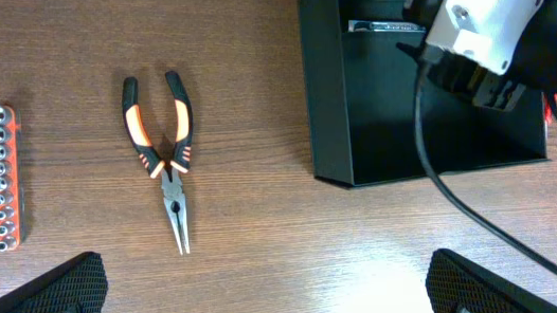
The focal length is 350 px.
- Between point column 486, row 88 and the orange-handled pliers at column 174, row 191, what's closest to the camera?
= point column 486, row 88
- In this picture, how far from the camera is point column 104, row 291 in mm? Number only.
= 95
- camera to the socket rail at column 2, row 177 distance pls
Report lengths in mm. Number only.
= 270
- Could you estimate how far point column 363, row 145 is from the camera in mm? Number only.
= 360
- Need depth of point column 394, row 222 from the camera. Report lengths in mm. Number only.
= 373
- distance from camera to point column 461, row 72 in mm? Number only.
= 246
